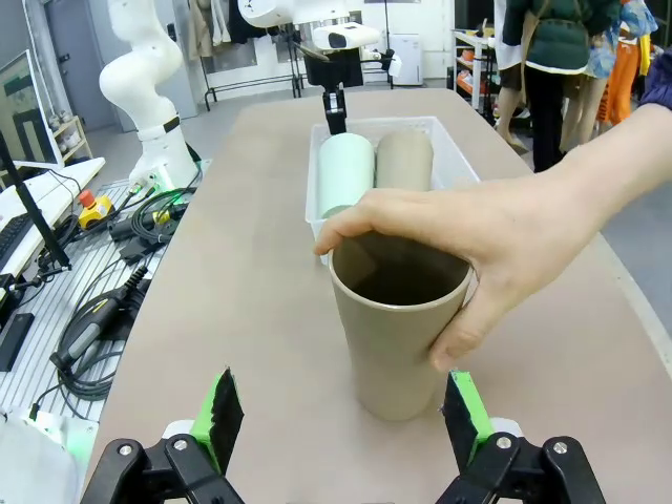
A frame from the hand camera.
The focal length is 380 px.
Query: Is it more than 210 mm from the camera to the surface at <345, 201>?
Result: yes
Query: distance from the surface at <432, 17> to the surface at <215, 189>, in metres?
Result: 3.842 m
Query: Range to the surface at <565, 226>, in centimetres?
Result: 16.9 cm
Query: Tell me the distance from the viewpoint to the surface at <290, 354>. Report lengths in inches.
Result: 14.5 in
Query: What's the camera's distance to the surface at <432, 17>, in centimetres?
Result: 332.2 cm
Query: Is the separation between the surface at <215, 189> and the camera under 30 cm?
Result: no
